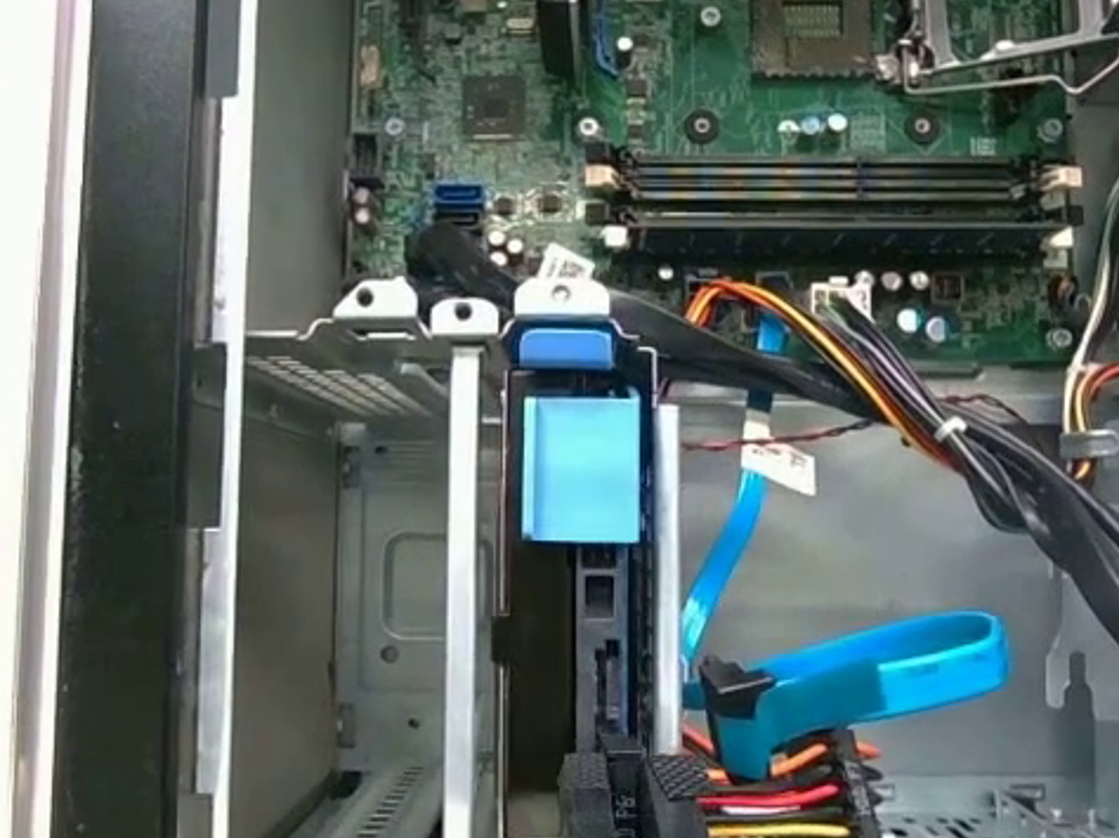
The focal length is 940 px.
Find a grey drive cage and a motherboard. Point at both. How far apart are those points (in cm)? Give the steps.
Grey drive cage: pixel (397, 570), depth ≈ 32.3 cm
Motherboard: pixel (766, 76), depth ≈ 31.8 cm
Difference in the image plane ≈ 21.0 cm
Depth difference = 32.3 - 31.8 = 0.5 cm
Total distance = √(difference in the image plane² + depth difference²) = √(21.0² + 0.5²) = 21.0 cm
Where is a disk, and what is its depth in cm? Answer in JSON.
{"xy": [586, 478], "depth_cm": 16.8}
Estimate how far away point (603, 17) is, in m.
0.313
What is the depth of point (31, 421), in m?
0.335
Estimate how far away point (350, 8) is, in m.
0.321
